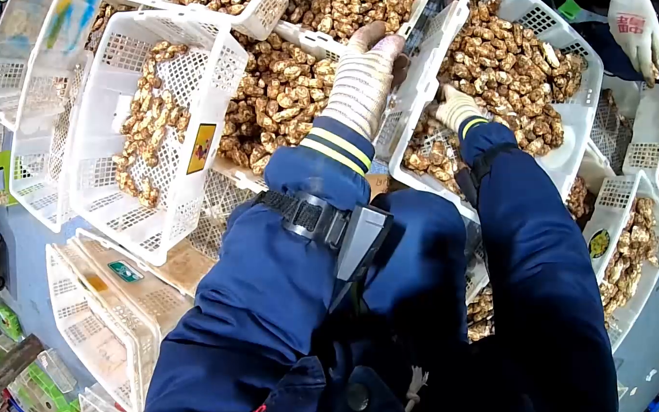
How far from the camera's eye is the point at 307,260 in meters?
0.246

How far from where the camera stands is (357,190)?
0.838 ft

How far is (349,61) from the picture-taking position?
265 millimetres

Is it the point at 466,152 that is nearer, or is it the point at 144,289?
the point at 466,152

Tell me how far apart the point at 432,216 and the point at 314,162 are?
235 millimetres

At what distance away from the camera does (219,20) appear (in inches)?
16.15

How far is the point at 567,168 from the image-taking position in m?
0.457

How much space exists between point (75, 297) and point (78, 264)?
11.48 inches

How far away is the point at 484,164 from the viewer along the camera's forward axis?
398mm

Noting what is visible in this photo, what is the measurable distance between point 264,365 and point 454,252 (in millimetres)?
301

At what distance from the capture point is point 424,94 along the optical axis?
1.403 feet

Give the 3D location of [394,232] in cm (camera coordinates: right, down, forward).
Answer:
(9.2, 3.7, 41.2)

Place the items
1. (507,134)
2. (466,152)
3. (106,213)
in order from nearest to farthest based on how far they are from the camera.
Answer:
1. (507,134)
2. (466,152)
3. (106,213)

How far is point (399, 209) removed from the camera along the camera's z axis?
42.0cm

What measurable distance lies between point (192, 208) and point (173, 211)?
12.0cm

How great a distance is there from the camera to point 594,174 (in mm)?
660

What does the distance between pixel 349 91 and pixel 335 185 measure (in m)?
0.089

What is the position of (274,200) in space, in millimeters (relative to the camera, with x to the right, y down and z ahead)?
(-49, -5, 262)

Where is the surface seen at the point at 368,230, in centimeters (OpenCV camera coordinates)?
(3.3, 2.0, 24.6)

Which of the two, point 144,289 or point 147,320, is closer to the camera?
point 147,320

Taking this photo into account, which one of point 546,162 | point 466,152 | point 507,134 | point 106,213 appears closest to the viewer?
point 507,134

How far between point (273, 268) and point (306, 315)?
53 millimetres
